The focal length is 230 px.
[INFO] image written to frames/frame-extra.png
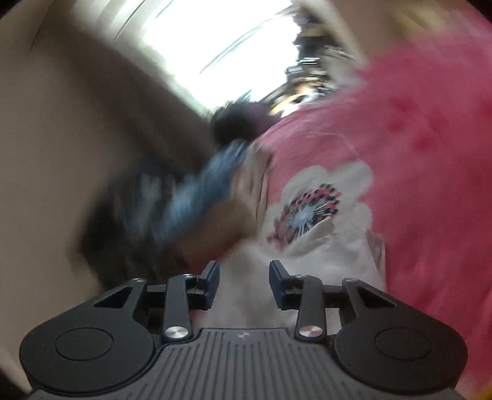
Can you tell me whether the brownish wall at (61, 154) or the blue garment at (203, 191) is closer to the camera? The blue garment.
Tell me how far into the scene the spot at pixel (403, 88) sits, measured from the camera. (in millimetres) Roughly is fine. 317 mm.
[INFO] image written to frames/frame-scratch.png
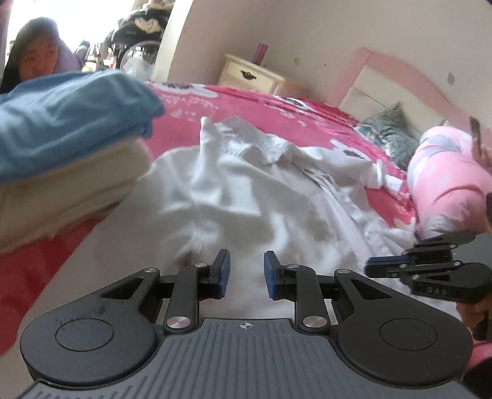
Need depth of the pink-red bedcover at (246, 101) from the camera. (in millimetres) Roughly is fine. 683 mm.
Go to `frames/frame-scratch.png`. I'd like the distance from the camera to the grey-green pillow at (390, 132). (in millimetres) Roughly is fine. 962 mm.
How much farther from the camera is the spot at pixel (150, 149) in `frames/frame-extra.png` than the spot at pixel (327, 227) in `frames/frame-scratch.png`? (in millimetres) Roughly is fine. 1263 mm.
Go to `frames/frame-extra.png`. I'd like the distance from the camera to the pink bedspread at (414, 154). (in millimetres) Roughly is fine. 235 mm.
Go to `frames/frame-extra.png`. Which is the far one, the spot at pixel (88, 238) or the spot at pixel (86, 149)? The spot at pixel (86, 149).
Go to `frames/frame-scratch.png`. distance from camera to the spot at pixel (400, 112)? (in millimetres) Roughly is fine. 1018 mm.
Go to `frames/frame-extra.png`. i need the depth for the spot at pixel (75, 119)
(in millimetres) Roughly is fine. 1290 mm.
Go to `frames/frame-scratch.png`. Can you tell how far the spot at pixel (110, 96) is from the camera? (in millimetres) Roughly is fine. 147 mm.
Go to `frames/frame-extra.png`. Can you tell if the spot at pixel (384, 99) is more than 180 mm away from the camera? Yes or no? Yes.
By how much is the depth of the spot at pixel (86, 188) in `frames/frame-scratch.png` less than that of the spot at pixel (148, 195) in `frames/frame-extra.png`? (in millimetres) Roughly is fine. 454 mm.
